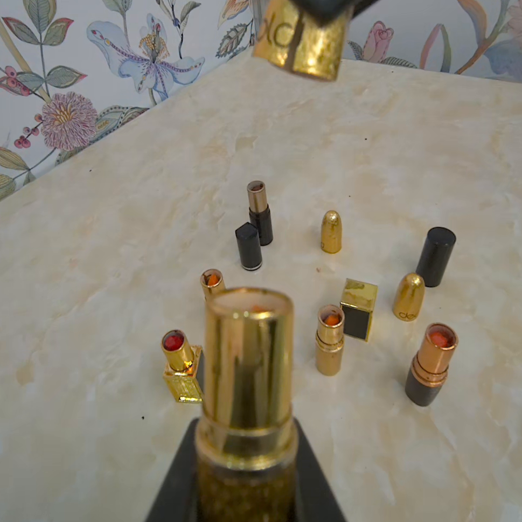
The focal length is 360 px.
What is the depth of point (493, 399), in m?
0.24
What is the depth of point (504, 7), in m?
0.54
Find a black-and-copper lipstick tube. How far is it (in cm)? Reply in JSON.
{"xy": [428, 371], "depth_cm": 21.7}
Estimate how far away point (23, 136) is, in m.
0.52
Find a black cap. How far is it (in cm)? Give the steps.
Pixel: (248, 243)
Edge pixels: (244, 223), (253, 270)
Apparent size = √((253 - 244)² + (270 - 223)²) = 48 px
Actual size ≈ 4.3 cm
Depth = focal length · actual size / apparent size = 360 · 4.3 / 48 = 32.2 cm
